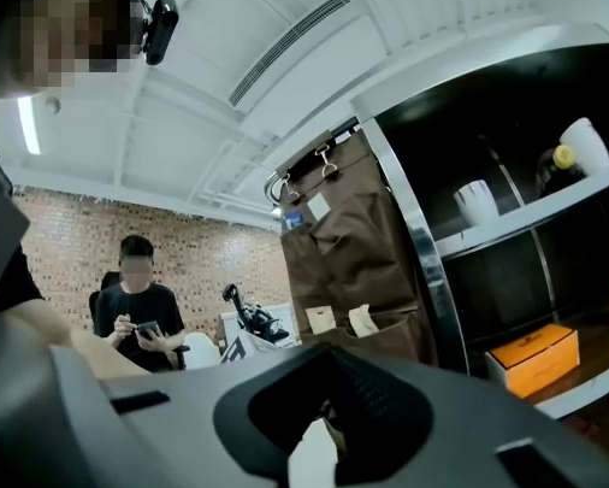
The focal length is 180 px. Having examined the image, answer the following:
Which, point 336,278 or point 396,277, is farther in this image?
point 336,278

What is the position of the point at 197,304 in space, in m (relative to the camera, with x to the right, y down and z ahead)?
(-1.480, 0.804, 2.306)

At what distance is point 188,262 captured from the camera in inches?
95.08

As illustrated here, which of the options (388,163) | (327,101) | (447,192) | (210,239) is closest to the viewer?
(388,163)

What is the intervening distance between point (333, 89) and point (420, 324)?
2.124 metres

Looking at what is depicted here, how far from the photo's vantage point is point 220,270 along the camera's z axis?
2.737 m

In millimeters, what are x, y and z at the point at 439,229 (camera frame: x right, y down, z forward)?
(471, -55, 532)

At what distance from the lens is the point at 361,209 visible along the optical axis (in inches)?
9.42

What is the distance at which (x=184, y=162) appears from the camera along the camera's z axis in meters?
2.113

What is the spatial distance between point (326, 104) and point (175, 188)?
2.367m

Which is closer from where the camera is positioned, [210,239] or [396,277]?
[396,277]

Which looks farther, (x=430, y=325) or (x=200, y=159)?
(x=200, y=159)

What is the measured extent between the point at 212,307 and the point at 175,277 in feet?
2.146

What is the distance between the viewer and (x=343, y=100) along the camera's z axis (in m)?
1.703

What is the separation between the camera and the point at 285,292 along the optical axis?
3.495m

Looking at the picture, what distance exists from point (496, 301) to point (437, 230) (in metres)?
0.316

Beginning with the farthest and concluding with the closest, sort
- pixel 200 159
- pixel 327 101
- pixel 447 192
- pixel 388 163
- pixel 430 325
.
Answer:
pixel 200 159 > pixel 327 101 > pixel 447 192 > pixel 388 163 > pixel 430 325

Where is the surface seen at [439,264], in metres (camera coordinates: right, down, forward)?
(0.164, 0.024, 0.184)

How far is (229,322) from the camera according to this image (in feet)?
7.792

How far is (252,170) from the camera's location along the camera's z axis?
254.0 cm

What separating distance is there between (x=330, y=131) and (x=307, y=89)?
5.552 ft

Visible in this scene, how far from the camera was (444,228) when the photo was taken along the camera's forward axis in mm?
521

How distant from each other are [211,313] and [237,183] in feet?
6.372
